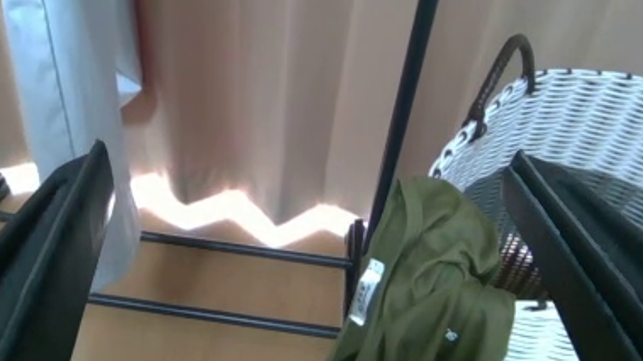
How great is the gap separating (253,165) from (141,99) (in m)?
0.235

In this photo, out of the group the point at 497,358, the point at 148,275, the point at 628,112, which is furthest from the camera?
the point at 148,275

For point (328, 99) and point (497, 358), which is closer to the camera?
point (497, 358)

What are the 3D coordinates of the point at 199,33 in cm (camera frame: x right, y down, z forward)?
(-19.6, -23.6, 87.5)

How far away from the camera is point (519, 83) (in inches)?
26.17

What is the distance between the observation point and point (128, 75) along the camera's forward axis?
2.850 ft

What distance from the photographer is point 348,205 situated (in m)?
1.092

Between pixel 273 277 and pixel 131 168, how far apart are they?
1.166ft

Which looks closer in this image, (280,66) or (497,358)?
(497,358)

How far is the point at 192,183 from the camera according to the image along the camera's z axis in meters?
1.066

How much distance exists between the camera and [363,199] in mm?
1075

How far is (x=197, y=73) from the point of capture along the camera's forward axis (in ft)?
3.033

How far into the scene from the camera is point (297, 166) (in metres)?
1.027

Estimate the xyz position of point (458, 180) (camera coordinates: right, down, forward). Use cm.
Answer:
(15.3, 0.1, 63.8)

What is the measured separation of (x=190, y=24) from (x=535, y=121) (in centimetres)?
52.7

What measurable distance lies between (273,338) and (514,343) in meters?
0.490

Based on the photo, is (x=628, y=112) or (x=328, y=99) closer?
(x=628, y=112)

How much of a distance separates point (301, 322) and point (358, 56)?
0.440 metres

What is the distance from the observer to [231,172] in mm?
1051

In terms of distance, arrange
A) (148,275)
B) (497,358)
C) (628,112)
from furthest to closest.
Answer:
(148,275) > (628,112) > (497,358)

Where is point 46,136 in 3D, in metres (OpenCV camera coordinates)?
(-0.267, -0.043, 0.513)

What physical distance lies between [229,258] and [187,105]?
0.283 meters

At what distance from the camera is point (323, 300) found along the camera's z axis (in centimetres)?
93.9
